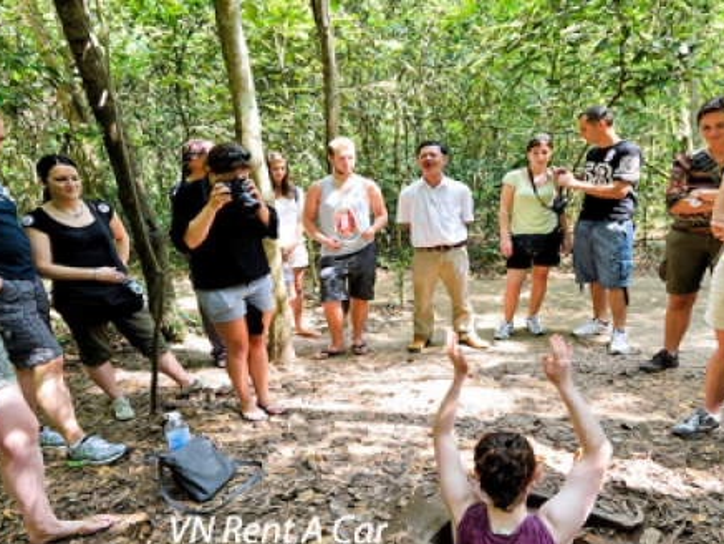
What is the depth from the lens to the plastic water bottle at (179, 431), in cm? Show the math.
Edge pixels: (170, 411), (181, 447)
True size parallel to the image plane ≈ 21.1 cm
Size in pixels = √((181 - 170)² + (447 - 411)²) = 38 px
Focal length ≈ 510 px
Depth = focal length · true size / size in pixels = 510 · 21.1 / 38 = 283.2 cm
